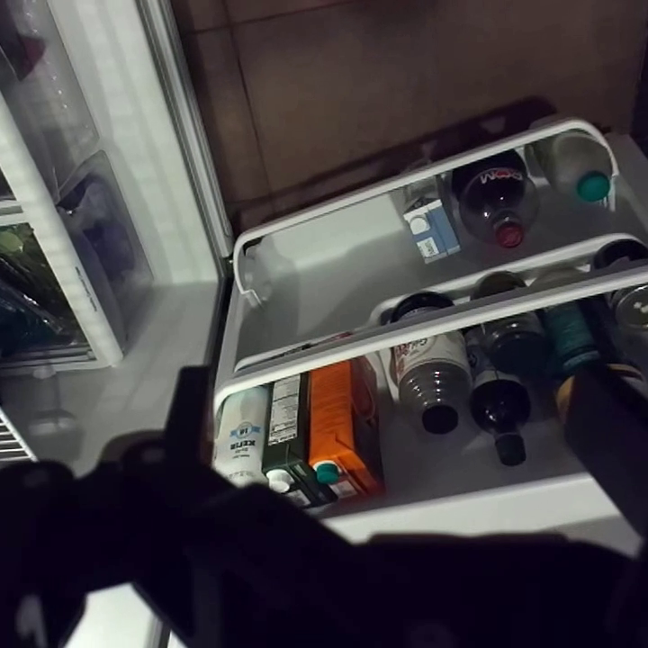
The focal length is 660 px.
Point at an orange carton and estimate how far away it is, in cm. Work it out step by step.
Location: (344, 412)
Edge pixels: (338, 362), (347, 497)
Span in pixels = √((347 − 338)² + (497 − 362)²) = 135 px
Actual span ≈ 16.9 cm
Distance = focal length × actual span / span in pixels = 660 × 16.9 / 135 = 82.6 cm
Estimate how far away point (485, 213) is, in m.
0.96
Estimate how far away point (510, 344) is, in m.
0.79
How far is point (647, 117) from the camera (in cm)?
120.5
